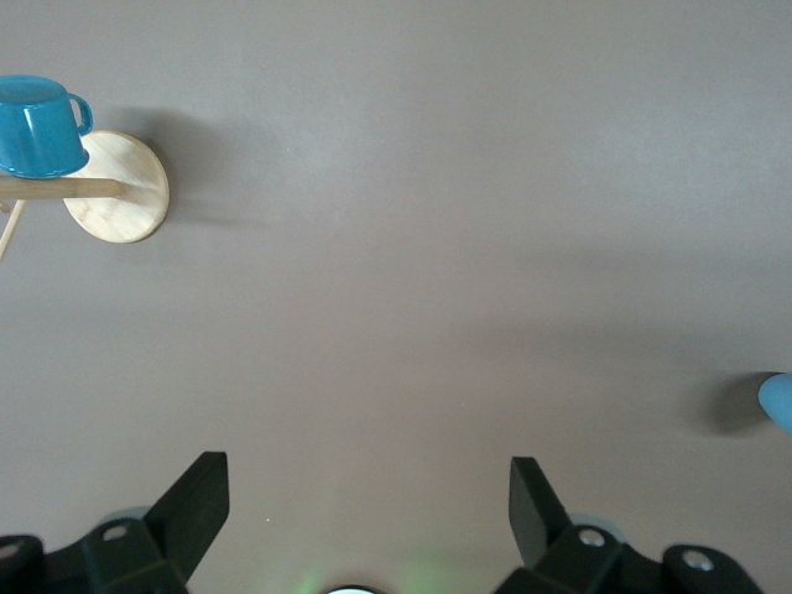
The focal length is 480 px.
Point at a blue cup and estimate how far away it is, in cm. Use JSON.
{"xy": [40, 129], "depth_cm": 42.5}
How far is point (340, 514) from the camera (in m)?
0.66
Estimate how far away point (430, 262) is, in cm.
57.6
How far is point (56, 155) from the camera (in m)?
0.44
